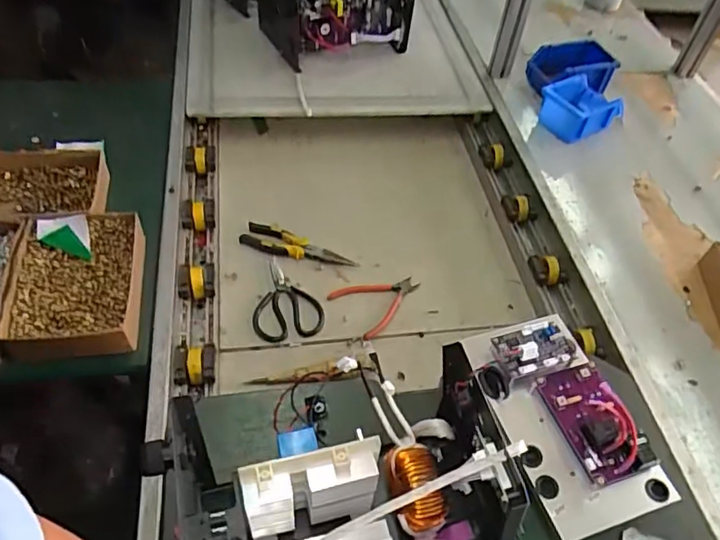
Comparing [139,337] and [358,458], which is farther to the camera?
[139,337]

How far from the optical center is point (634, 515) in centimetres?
57.5

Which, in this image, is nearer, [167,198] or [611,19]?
[167,198]

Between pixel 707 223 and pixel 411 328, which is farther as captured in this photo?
pixel 707 223

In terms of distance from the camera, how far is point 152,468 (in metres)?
0.439

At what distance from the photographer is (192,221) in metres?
0.942

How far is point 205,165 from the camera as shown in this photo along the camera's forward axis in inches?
41.40

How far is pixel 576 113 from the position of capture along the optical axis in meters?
1.071

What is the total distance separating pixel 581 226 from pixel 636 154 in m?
0.257

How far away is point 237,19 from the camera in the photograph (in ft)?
4.427

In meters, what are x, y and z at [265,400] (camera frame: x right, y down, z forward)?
(-0.115, 0.160, 0.695)

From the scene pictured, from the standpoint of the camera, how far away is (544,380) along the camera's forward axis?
67.0 centimetres

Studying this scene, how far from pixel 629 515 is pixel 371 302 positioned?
18.77 inches

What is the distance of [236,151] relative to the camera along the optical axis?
1.141m

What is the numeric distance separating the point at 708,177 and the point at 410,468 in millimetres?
920

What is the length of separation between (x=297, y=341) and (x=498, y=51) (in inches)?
31.33

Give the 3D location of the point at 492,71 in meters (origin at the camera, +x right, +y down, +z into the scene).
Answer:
(0.289, -0.430, 1.257)

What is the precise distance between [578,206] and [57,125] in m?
0.932

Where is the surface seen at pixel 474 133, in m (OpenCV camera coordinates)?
(0.233, -0.277, 1.174)

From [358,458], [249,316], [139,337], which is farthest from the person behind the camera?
[249,316]

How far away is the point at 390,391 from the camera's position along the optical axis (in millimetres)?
576

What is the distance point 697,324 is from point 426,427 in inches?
20.50

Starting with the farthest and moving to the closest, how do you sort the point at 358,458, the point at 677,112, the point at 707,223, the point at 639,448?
the point at 677,112
the point at 707,223
the point at 639,448
the point at 358,458
